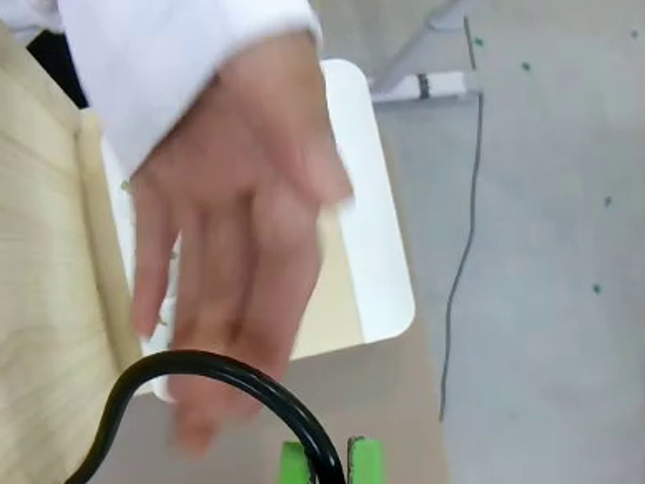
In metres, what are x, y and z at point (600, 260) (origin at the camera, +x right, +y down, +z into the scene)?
(0.744, 0.034, 1.501)

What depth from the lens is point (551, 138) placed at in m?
1.496

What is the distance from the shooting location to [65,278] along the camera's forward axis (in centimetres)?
29.9

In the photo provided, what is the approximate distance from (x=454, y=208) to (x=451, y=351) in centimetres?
34.5

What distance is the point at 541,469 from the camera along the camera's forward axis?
56.65 inches

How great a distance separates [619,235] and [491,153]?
1.432 feet

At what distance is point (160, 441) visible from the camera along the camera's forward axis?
433 mm

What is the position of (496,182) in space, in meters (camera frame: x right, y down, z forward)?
(0.430, -0.155, 1.462)

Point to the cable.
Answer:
(193,360)

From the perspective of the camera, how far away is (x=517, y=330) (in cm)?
144.8

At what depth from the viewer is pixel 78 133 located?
15.27 inches

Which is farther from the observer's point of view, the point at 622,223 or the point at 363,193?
the point at 622,223

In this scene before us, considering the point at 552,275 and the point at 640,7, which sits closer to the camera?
the point at 552,275

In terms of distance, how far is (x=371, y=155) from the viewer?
0.418 m

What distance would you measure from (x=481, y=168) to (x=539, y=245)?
9.66 inches

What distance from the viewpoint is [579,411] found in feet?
4.813

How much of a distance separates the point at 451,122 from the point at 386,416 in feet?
3.648

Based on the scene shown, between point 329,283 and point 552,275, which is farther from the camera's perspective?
point 552,275
